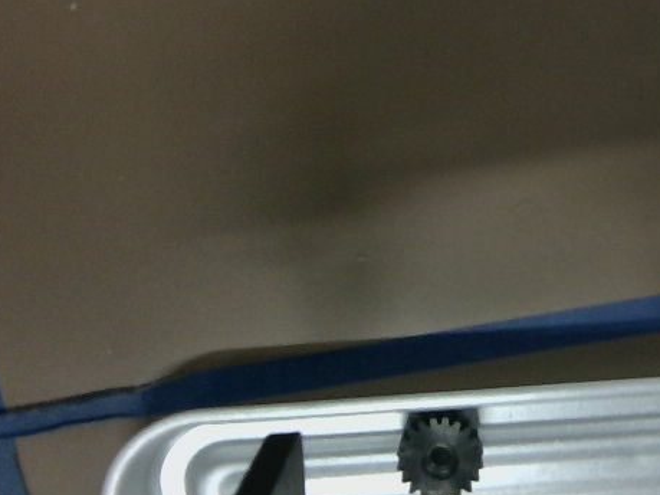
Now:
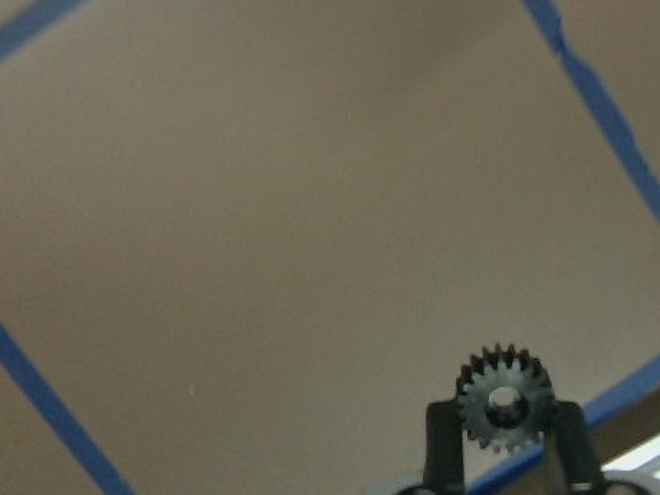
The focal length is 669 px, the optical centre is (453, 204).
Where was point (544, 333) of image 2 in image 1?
[628, 172]
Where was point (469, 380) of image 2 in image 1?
moved
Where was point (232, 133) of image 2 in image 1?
out of view
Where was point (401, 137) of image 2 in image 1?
out of view
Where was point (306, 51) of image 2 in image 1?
out of view
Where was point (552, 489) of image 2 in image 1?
on the gripper
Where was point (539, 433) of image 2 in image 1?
on the gripper
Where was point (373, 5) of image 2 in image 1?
out of view
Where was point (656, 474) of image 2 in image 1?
out of view
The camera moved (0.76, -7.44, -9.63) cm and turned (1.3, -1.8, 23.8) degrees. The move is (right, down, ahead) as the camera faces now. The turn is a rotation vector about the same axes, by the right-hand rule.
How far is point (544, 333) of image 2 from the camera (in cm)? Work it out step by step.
Match in image 1: (628, 172)
Lens distortion: small
With the camera's turn undone = (628, 172) rotated by (-1.3, 1.8, -23.8) degrees = (625, 114)
Shift in y = 114 - 333 = -219 px
Pixels from centre = 114 - 204 = -90 px
Depth = (focal length · move down - pixels from centre · move ahead) / shift = (669 · (-7.44) - (-90) · (-9.63)) / (-219) = (-4977.36 - 866.7) / (-219) = -5844.06 / (-219) = 26.7 cm
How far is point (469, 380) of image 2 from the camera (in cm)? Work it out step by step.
Match in image 1: it moved, so can't triangulate
Estimated depth ≈ 14.6 cm
